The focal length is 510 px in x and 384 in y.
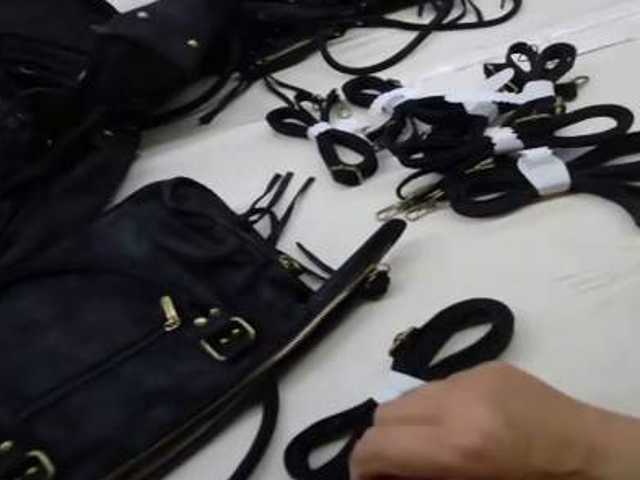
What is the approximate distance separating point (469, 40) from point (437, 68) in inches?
2.94

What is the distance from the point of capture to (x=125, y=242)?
0.44 meters

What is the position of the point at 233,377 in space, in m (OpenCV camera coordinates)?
(-0.056, 0.118, 0.362)

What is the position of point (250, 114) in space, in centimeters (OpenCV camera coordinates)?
(-8.2, -20.3, 59.9)

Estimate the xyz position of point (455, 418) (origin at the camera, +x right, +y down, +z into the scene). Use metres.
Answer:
(0.057, 0.096, 0.223)

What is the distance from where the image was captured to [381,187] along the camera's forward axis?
45.9 centimetres

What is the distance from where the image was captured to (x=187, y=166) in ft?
1.78

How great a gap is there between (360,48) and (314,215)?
0.34 m

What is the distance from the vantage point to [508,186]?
38.7 cm

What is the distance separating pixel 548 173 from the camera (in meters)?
0.37

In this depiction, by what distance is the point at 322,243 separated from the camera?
1.427ft

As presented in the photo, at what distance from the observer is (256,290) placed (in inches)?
15.09

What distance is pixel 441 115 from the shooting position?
17.53 inches

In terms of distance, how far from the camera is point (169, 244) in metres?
0.42
